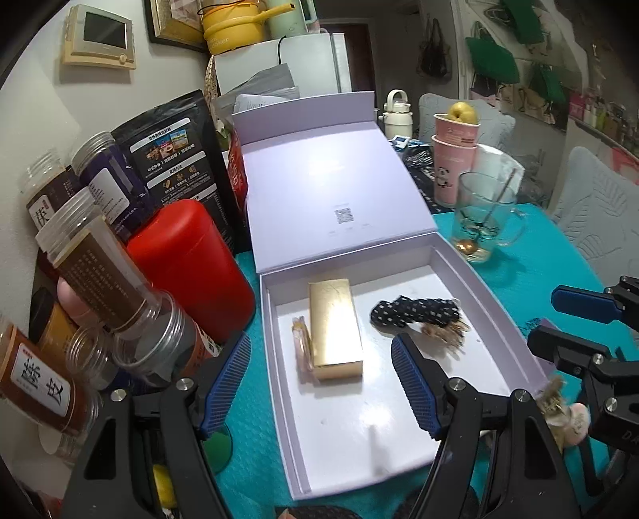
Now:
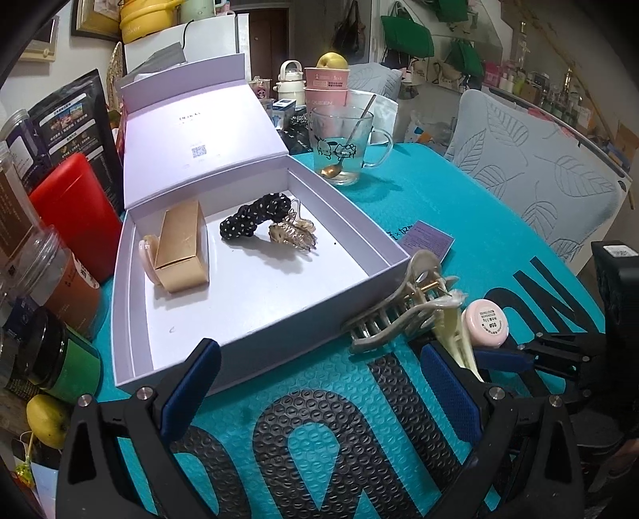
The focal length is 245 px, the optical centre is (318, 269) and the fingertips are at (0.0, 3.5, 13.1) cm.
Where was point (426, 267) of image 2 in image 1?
[555, 388]
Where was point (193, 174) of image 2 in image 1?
[341, 245]
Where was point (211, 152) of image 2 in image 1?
[357, 218]
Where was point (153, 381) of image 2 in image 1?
[337, 502]
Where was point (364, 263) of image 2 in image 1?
[503, 367]
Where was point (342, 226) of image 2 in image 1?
[486, 324]
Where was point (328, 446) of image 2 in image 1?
out of view
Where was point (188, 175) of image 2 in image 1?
[335, 246]
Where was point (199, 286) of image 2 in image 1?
[351, 377]
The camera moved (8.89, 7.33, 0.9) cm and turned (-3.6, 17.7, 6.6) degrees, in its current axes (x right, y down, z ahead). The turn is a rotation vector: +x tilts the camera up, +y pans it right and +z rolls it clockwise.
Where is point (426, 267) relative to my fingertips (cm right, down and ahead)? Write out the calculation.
Same point in image 1: (555, 388)
Lens distortion: too large to triangulate
Depth by eye ~ 16.7 cm
Right of the camera ~ 7.9 cm
Down from the camera ~ -0.2 cm
Offset = (right, down, depth) - fingertips = (7.9, -0.2, 16.7) - (0.0, 3.5, 13.1) = (7.9, -3.7, 3.6) cm
Between the fingers? no
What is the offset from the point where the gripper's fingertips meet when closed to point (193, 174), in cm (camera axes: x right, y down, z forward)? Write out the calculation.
Same point in image 1: (341, 245)
Lens distortion: too large to triangulate
Depth by eye ~ 25.1 cm
Right of the camera ~ -14.9 cm
Down from the camera ~ -11.5 cm
Offset = (right, down, depth) - fingertips = (-14.9, -11.5, 25.1) - (0.0, 3.5, 13.1) = (-14.9, -15.0, 12.0) cm
Between the fingers? no
